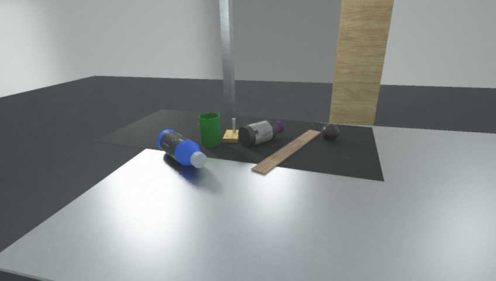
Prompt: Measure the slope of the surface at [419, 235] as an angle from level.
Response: 0°

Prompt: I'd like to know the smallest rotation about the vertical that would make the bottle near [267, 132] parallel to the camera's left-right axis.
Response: 37°

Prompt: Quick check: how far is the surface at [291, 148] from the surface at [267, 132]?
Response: 7 centimetres

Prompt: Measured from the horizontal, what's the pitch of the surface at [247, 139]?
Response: 90°

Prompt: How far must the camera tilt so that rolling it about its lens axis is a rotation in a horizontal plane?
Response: 68°

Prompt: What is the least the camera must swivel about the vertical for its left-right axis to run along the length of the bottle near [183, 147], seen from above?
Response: 50°

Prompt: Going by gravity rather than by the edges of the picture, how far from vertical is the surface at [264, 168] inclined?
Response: 90°

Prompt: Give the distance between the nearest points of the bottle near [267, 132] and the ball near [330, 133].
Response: 9 centimetres

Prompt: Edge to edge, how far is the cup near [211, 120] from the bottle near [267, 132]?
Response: 4 centimetres

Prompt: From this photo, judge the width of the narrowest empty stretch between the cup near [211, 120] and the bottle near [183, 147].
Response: 5 centimetres

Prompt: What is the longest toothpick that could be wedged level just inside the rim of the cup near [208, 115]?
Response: 5 centimetres

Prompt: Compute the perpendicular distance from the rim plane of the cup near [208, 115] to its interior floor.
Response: 7 centimetres

